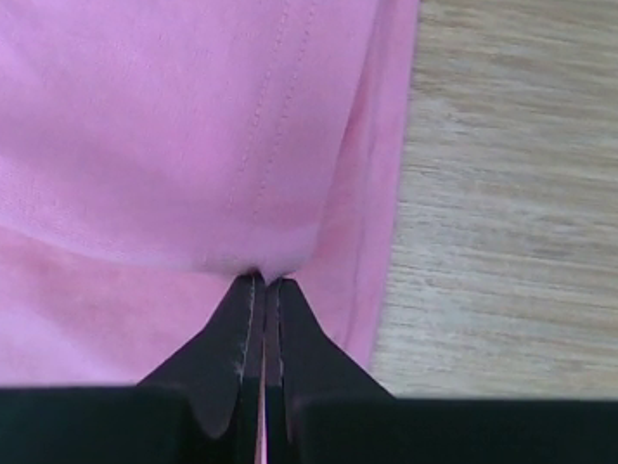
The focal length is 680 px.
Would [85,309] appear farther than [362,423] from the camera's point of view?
Yes

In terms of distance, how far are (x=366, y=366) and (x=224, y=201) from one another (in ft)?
0.198

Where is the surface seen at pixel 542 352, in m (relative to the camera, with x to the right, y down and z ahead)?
(0.064, 0.033, 0.189)

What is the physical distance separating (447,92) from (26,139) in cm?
10.7

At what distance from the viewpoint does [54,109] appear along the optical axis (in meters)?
0.164

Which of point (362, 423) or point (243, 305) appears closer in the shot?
point (362, 423)

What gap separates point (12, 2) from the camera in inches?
6.25

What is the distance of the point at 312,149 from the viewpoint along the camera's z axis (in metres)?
0.171

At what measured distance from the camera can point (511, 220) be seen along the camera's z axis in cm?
18.2

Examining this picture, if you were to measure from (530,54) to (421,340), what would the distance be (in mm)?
80

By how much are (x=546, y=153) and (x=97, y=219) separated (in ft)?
0.386

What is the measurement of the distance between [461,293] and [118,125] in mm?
100

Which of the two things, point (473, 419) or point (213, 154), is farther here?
point (213, 154)

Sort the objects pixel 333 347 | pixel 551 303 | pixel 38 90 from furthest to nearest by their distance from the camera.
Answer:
pixel 551 303 > pixel 38 90 > pixel 333 347

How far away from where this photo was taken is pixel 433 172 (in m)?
0.179

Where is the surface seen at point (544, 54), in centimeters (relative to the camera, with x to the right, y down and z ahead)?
(6.0, -4.5, 17.4)

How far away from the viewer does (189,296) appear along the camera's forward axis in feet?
0.591

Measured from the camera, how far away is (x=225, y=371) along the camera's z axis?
0.297 ft

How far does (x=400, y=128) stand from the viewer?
0.574ft

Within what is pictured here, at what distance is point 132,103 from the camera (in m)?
0.166

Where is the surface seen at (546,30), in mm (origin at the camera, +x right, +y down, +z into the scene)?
(60, -51, 172)

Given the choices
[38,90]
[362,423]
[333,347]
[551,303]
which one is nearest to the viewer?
[362,423]

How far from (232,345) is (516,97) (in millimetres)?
111
